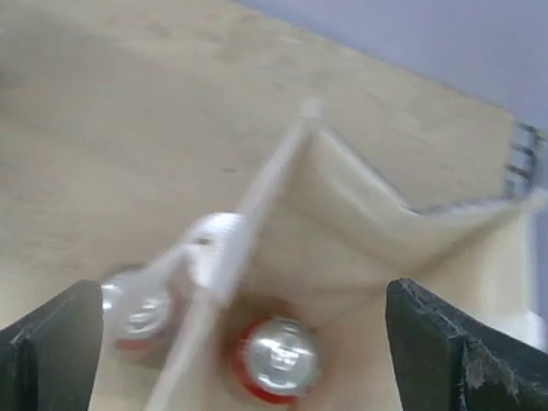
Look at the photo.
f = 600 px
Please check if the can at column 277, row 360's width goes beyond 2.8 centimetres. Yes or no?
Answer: Yes
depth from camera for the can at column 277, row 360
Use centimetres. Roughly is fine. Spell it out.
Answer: Forty-three centimetres
